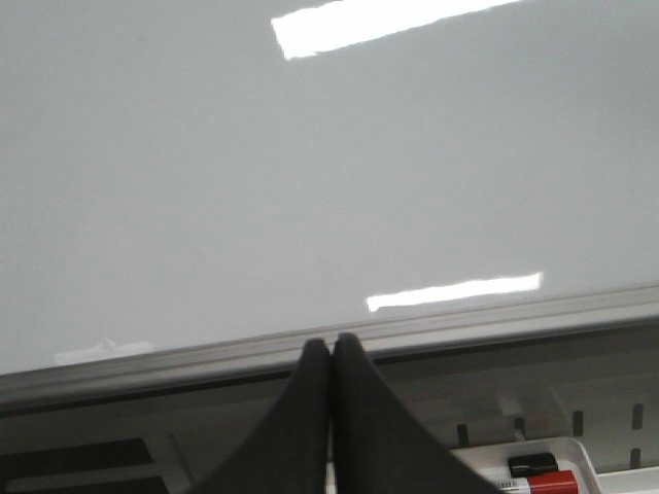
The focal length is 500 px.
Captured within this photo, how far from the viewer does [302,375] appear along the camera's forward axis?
0.308 ft

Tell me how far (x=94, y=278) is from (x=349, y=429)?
0.941ft

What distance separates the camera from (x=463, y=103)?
291 millimetres

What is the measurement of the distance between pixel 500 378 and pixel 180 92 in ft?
0.917

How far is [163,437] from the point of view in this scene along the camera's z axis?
0.368m

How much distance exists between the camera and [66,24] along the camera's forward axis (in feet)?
1.111

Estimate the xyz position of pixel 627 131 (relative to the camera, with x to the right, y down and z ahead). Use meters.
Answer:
(0.161, -0.058, 0.279)

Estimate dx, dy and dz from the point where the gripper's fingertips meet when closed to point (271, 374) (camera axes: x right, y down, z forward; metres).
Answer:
(-0.037, 0.049, 0.178)

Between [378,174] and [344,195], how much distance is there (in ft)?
0.077

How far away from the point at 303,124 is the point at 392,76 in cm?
6.0

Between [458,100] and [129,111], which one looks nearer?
[458,100]

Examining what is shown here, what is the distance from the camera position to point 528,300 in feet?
0.921

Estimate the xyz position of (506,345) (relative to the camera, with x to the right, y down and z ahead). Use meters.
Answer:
(0.095, 0.060, 0.281)

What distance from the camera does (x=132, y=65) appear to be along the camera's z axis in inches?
12.86

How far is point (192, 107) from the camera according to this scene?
0.318 meters

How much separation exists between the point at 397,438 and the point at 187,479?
0.373 metres

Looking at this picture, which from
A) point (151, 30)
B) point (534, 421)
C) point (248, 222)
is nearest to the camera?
point (248, 222)

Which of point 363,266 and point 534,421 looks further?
point 534,421

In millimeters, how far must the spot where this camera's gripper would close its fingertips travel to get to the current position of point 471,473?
55

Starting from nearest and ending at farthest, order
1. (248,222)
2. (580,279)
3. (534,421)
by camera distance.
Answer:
(580,279) → (248,222) → (534,421)

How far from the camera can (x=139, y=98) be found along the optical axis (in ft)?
1.064

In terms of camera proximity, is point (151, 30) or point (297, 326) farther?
point (151, 30)

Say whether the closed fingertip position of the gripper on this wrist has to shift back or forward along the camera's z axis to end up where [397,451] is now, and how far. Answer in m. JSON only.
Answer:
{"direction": "back", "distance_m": 0.047}

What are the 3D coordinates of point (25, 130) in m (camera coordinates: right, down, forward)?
(-0.205, -0.071, 0.338)

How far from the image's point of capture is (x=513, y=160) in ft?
0.937

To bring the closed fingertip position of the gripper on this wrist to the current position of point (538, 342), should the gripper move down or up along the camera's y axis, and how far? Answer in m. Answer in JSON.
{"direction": "down", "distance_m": 0.027}

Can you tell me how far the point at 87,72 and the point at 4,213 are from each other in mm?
108
